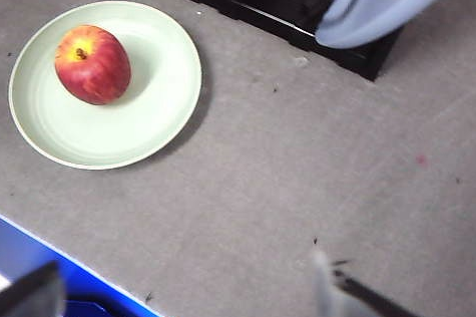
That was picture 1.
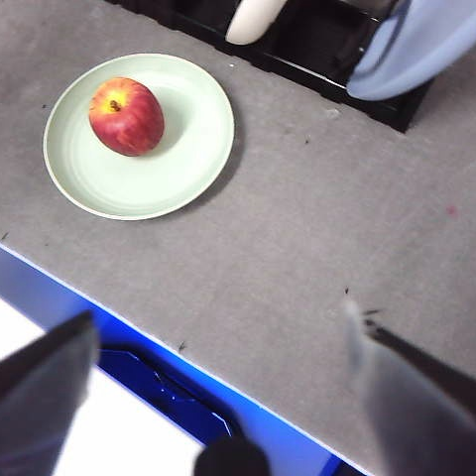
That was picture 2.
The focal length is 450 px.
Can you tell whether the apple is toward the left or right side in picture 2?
Left

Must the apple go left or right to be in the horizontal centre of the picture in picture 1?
Right

